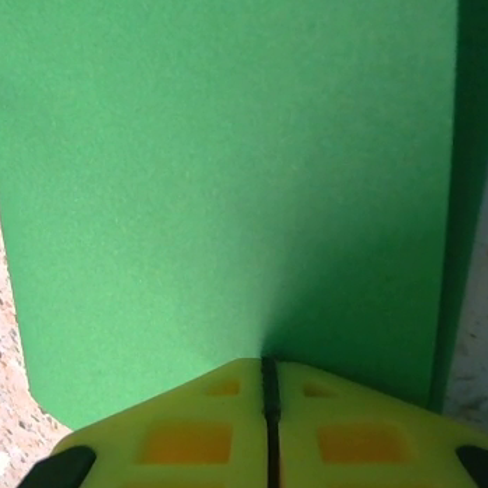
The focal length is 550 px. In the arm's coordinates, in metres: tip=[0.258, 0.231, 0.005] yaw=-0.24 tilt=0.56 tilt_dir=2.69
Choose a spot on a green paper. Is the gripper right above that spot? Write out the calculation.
Green paper: at (213, 28)
Spot straight below the gripper: (275, 386)
Offset right in the picture: about -0.009 m
Offset up in the picture: about 0.058 m
Picture right, in the arm's axes = (cos(yaw), sin(yaw)) = (cos(-0.24), sin(-0.24)) = (0.971, -0.238)
Picture up, in the arm's axes = (-sin(yaw), cos(yaw)) = (0.238, 0.971)
Move = offset right * picture right + offset up * picture up = -0.009 * (0.971, -0.238) + 0.058 * (0.238, 0.971) = (0.005, 0.058) m
New position = tip + move = (0.258, 0.231) + (0.005, 0.058) = (0.263, 0.289) m
Distance to move = sqrt(0.005^2 + 0.058^2) = 0.058 m
Lined up (within 0.02 m)? 0.058 >= 0.02, so no
